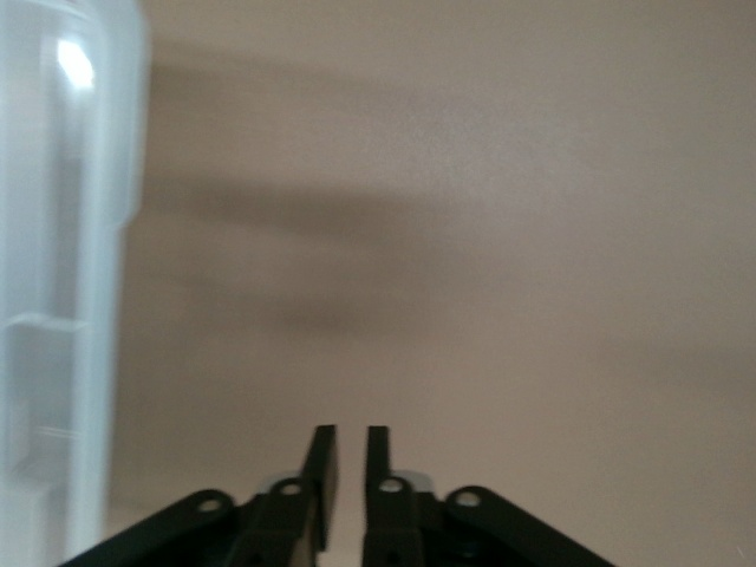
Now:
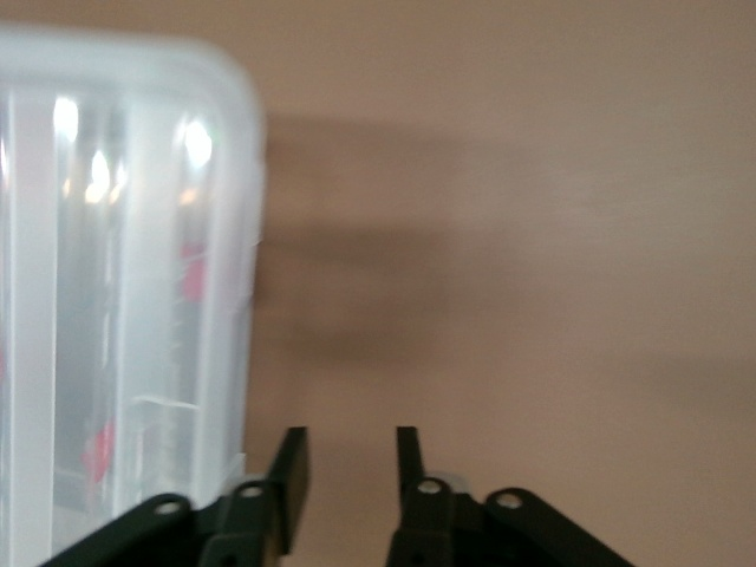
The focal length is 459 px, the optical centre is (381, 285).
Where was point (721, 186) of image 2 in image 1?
[364, 102]
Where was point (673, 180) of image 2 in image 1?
[325, 94]
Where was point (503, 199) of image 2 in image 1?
[174, 103]
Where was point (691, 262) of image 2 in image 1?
[343, 173]
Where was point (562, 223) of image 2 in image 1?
[230, 131]
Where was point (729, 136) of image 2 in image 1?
[369, 55]
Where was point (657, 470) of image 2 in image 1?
[324, 364]
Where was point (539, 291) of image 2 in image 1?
[212, 196]
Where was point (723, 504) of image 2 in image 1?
[378, 392]
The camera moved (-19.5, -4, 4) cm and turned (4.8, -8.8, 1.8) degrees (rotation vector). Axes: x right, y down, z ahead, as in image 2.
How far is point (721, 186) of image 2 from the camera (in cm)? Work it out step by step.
Same point in image 1: (364, 102)
Lens distortion: small
With the camera's turn undone = (364, 102) rotated by (-4.8, 8.8, -1.8) degrees = (429, 144)
Shift in x = 429 - 721 = -292 px
Pixels from centre = 429 - 381 = 48 px
Depth = (focal length · move right - pixels from centre · move ahead) / shift = (459 · (-19.5) - 48 · 4) / (-292) = (-8950.5 - 192) / (-292) = -9142.5 / (-292) = 31.3 cm
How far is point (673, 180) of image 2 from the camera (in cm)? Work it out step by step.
Same point in image 1: (325, 94)
Lens distortion: small
With the camera's turn undone = (325, 94) rotated by (-4.8, 8.8, -1.8) degrees = (391, 140)
Shift in x = 391 - 673 = -282 px
Pixels from centre = 391 - 381 = 10 px
Depth = (focal length · move right - pixels from centre · move ahead) / shift = (459 · (-19.5) - 10 · 4) / (-282) = (-8950.5 - 40) / (-282) = -8990.5 / (-282) = 31.9 cm
